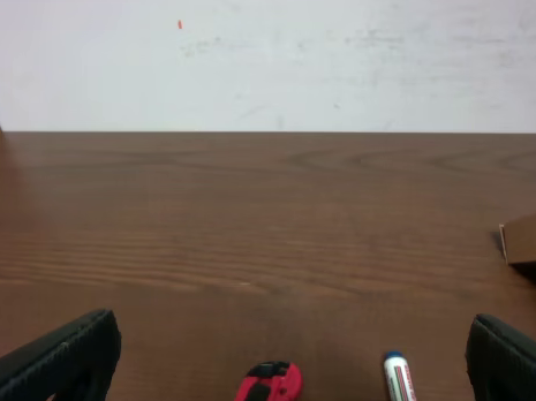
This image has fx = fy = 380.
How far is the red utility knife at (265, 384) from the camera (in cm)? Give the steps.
Real size ≈ 3.9 cm
Edges: (241, 384), (301, 384)
Apparent size = 301 − 241 = 60 px
Depth = focal length × real size ÷ apparent size = 380 × 3.9 ÷ 60 = 24.7 cm
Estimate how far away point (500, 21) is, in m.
0.49
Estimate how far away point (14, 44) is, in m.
0.56
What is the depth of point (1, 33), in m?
0.55
